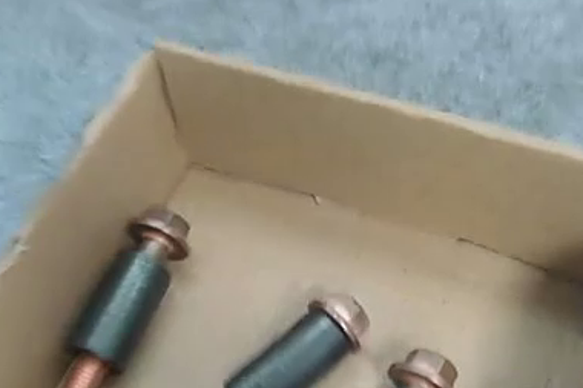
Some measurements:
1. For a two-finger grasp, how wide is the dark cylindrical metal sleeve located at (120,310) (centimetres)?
1.8
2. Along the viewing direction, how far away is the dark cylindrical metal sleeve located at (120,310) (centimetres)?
20.0
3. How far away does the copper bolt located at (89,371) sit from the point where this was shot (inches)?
7.7
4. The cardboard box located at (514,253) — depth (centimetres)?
22.3
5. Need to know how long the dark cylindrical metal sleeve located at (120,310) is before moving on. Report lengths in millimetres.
34
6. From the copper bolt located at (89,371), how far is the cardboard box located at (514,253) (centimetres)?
13.5
